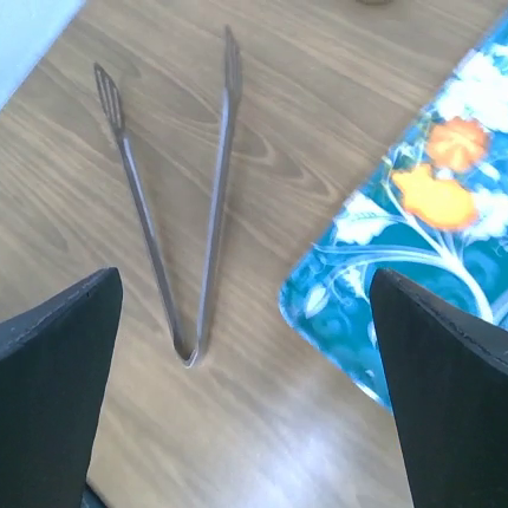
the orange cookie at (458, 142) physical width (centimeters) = 4.2
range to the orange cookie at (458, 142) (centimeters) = 35.5
